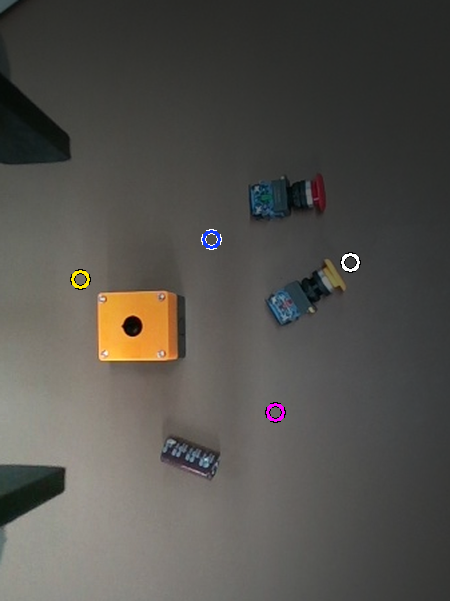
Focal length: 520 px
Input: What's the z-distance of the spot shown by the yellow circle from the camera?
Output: The camera is 0.626 m from the spot shown by the yellow circle.
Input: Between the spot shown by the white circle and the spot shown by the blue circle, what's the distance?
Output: I get 0.156 m.
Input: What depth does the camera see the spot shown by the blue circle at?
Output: It's 0.593 m away.
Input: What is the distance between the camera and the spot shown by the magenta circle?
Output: I'd say 0.562 m.
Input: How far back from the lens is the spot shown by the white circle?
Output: The camera is 0.557 m from the spot shown by the white circle.
